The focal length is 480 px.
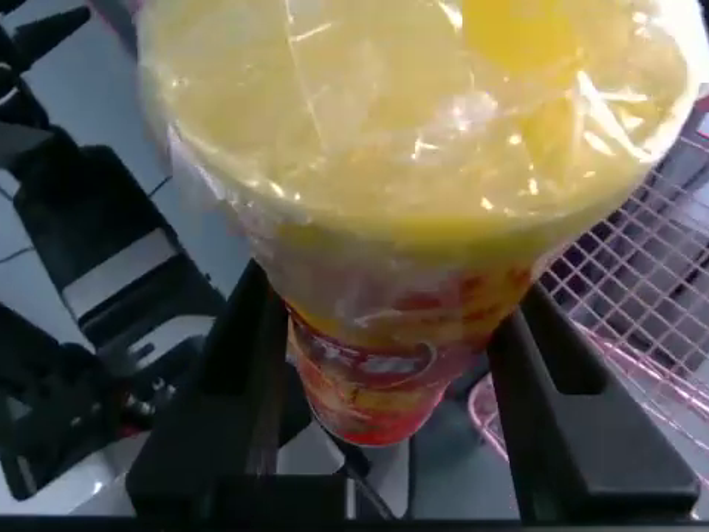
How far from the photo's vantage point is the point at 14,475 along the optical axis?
38.1cm

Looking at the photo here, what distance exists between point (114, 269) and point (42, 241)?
0.330 ft

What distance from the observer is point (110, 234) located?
0.575 meters

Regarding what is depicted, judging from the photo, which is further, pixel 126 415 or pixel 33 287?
pixel 33 287

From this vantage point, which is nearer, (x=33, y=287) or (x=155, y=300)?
(x=155, y=300)

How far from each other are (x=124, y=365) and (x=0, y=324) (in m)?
0.195

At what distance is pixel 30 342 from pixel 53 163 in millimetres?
326

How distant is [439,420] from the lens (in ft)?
3.281

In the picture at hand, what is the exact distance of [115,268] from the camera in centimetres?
55.4

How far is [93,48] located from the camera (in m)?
1.865

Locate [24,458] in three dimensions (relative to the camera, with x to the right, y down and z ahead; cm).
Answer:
(-26.6, 15.5, 38.0)

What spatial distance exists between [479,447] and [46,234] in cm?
83.9

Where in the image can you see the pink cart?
(706, 281)

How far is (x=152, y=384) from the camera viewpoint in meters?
0.482

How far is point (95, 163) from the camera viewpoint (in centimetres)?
61.6

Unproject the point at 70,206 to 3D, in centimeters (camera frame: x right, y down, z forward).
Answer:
(-35.5, -7.5, 59.1)

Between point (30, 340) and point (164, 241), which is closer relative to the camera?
point (30, 340)

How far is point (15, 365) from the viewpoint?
32.7cm

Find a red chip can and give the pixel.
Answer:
[418,133]
